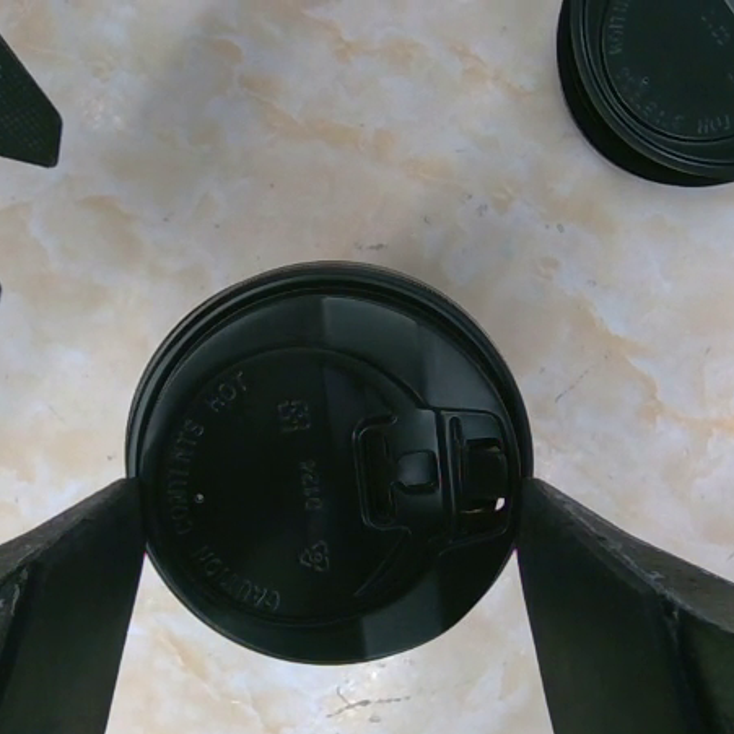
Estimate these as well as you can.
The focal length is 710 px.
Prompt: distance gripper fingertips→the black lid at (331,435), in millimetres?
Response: 14 mm

